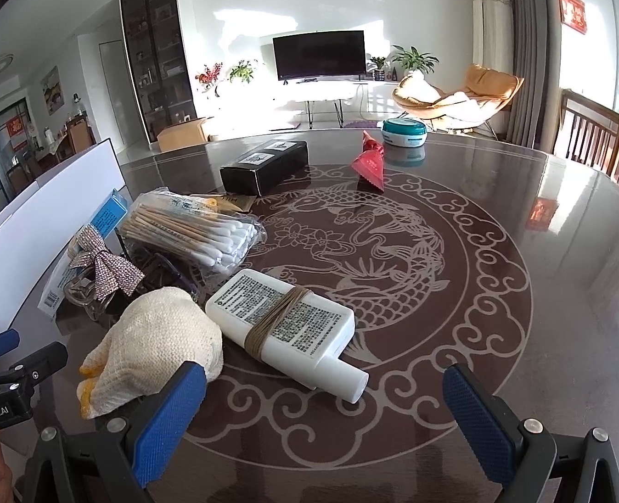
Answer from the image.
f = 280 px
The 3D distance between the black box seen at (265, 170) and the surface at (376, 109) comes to 2.557 metres.
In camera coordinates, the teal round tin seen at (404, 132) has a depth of 0.385 metres.
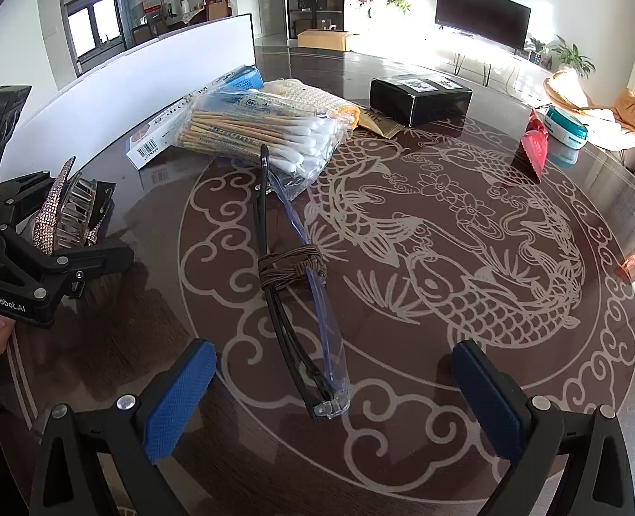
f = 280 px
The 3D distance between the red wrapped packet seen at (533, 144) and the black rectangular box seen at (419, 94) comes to 0.113 metres.
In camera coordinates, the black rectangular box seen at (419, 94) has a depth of 0.206 metres.
